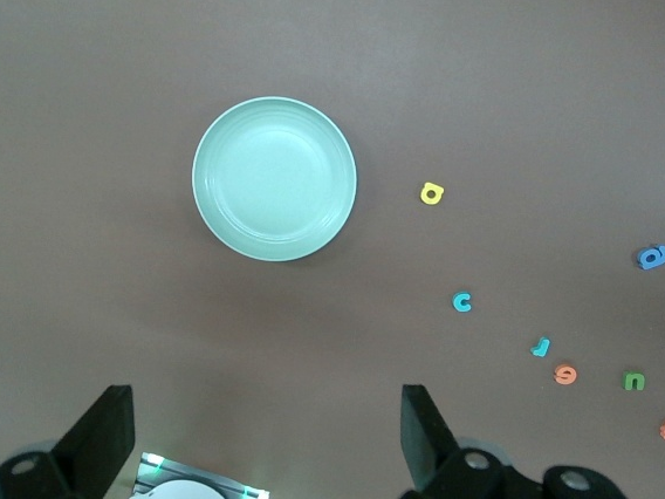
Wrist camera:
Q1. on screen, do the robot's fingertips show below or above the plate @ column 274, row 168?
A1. Below.

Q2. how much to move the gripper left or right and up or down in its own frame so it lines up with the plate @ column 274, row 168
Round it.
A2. 2 centimetres left / 9 centimetres up.

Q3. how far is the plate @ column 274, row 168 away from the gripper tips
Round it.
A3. 42 centimetres.

